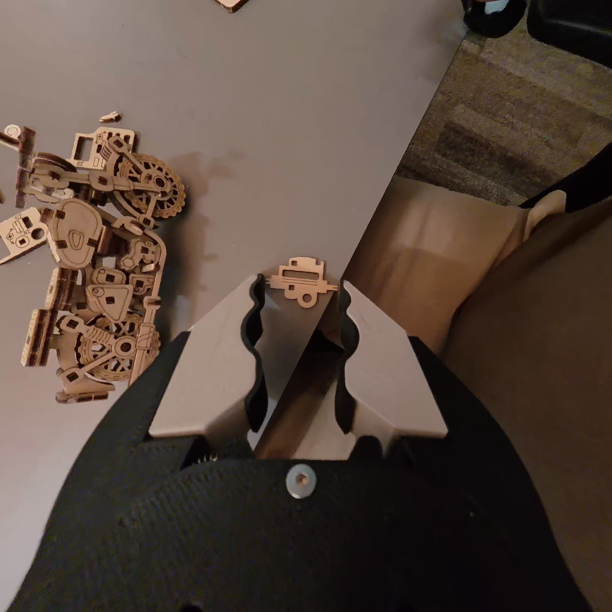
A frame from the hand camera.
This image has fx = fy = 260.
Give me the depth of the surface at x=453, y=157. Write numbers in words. One hundred centimetres.
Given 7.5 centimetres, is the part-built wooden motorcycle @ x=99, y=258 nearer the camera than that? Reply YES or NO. NO.
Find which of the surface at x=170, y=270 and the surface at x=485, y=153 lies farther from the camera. The surface at x=485, y=153.
